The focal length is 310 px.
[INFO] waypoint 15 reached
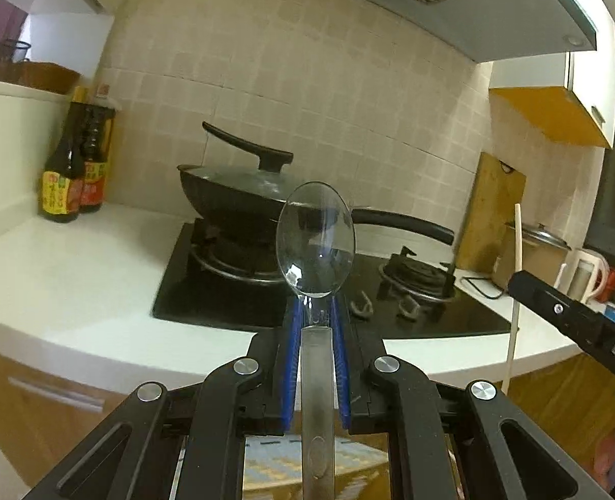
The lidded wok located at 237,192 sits 16.9 inches from the camera.
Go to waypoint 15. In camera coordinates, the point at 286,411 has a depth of 2.8 inches.
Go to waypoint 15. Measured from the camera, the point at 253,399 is 2.9 inches away.
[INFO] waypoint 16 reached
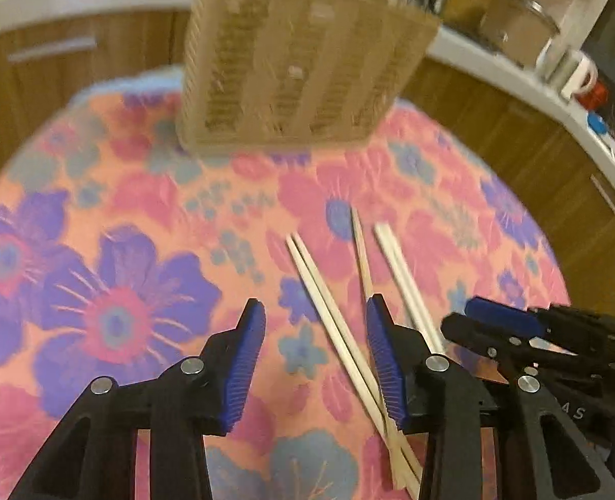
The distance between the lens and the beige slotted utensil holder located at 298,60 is 7.2 inches.
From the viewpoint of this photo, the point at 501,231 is 12.1 inches away.
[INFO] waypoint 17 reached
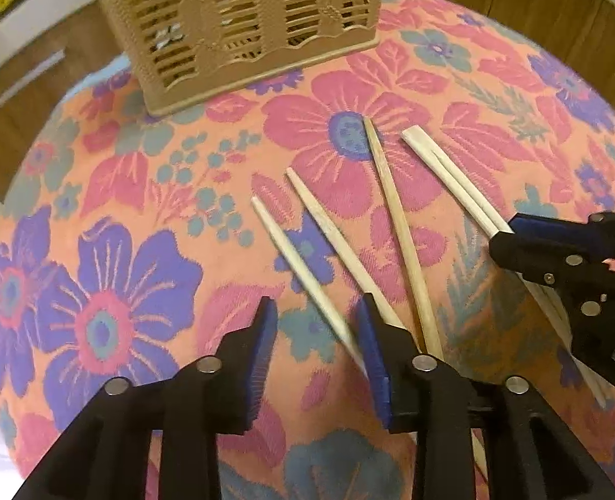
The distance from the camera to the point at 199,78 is 6.7 inches.
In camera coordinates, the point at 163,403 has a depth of 2.6 inches.
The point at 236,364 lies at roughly 3.1 inches from the camera.
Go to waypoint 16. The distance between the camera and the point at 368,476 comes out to 5.6 inches.
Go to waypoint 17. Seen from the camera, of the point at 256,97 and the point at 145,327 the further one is the point at 256,97.
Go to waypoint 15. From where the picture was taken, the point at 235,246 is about 22.5 inches away.
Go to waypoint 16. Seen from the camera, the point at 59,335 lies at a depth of 5.0 inches.
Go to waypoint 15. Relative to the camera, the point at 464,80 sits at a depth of 35.0 inches.
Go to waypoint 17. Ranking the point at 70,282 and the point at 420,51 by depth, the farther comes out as the point at 420,51.
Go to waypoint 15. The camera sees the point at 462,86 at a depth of 35.2 inches.
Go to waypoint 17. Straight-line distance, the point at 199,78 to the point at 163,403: 7.3 inches.
